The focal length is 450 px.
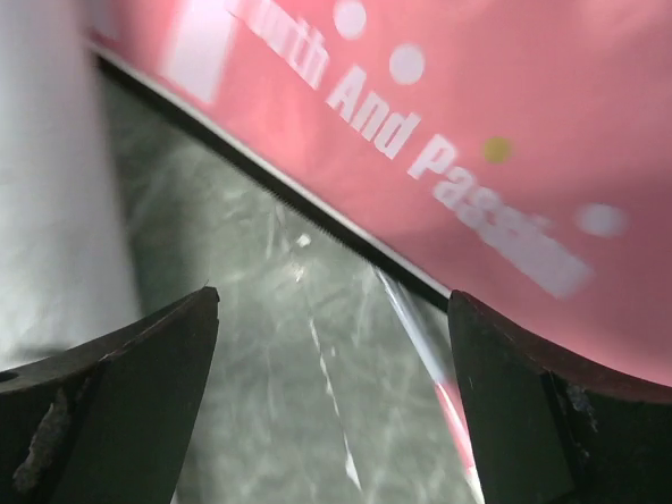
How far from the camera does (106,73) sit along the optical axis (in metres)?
0.204

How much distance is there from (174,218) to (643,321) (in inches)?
8.54

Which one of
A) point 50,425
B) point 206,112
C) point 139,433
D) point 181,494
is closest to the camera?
point 50,425

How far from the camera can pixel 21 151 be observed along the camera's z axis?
172mm

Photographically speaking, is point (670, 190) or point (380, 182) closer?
point (670, 190)

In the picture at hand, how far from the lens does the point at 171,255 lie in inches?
9.95

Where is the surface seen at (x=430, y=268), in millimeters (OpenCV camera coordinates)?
(36, 6, 168)

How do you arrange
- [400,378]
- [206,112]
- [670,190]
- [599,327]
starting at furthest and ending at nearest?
[400,378], [206,112], [599,327], [670,190]

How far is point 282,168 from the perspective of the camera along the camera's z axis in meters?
0.182

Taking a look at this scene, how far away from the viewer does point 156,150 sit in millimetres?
232

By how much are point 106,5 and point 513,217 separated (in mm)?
187

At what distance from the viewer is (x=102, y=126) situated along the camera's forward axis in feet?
0.658

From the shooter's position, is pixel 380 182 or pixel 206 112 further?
pixel 206 112

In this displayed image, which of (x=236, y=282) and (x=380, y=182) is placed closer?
(x=380, y=182)

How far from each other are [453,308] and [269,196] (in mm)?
111

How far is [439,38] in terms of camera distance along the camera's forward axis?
0.437 feet

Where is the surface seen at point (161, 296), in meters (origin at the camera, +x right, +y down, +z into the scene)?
(-0.103, 0.026, 0.266)

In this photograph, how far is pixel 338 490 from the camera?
26.8 centimetres

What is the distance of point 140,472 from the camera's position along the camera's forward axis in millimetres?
97

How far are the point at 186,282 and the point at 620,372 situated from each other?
222 mm

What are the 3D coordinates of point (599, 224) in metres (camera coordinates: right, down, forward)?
(0.082, -0.009, 0.135)

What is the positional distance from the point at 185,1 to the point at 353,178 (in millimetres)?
97

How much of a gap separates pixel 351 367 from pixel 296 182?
0.347 feet
